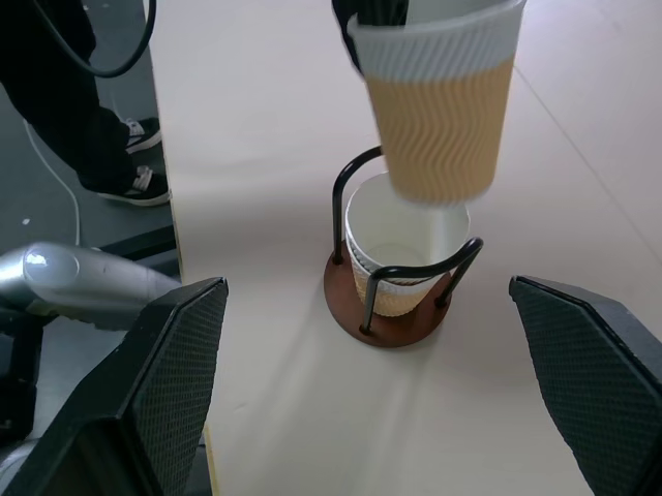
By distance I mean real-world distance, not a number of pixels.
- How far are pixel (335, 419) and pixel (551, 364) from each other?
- It's about 23.1 cm.
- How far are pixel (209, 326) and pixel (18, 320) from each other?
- It's about 47.2 cm.
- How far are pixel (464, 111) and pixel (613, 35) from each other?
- It's about 44.5 cm.
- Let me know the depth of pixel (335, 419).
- It's 29.1 cm away.
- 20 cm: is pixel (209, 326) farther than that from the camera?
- No.
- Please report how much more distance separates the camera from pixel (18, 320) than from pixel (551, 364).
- Close to 35.3 cm.
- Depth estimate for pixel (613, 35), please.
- 46.6 cm or so.
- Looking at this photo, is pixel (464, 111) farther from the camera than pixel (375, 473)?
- No.
